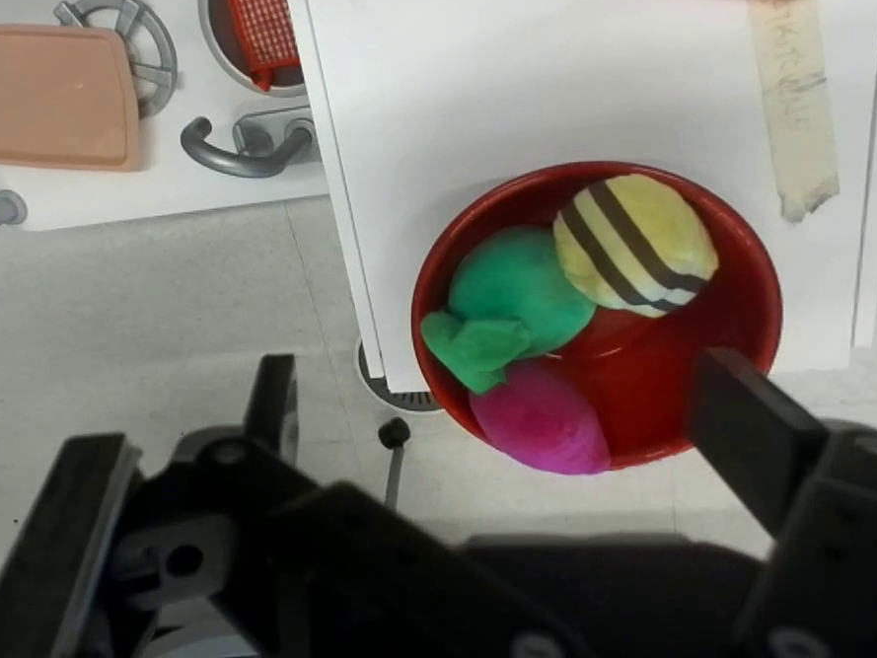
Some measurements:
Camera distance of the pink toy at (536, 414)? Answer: 33 cm.
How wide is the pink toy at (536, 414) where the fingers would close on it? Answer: 4 cm.
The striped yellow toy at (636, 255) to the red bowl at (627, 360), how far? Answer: 13 cm.
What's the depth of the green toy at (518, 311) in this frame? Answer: 32 cm.
